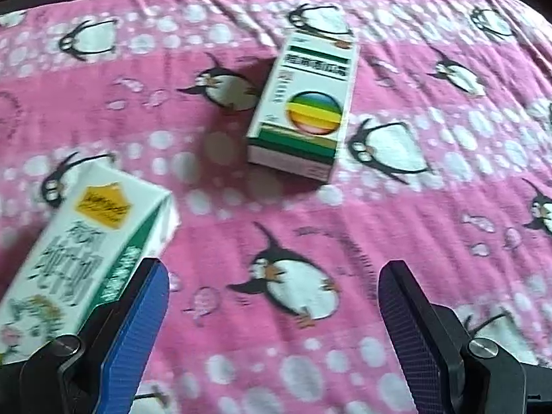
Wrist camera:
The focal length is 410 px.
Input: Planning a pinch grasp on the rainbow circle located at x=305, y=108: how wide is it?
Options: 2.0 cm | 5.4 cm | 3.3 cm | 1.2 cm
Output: 3.3 cm
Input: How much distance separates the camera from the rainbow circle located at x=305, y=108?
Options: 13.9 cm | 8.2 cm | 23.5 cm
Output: 23.5 cm
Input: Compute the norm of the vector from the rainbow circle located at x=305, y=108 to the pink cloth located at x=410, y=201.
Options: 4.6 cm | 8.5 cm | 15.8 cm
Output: 8.5 cm
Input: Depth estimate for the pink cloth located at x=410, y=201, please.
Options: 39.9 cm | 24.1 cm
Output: 24.1 cm
